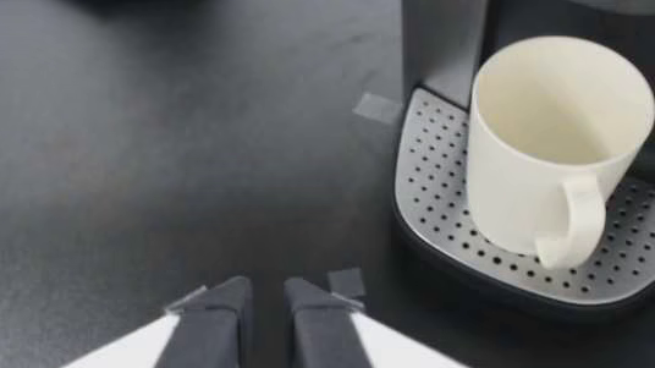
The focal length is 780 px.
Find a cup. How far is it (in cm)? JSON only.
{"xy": [545, 143], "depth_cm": 42.0}
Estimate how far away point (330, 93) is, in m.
0.524
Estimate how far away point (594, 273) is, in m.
0.403
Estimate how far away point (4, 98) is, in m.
0.553
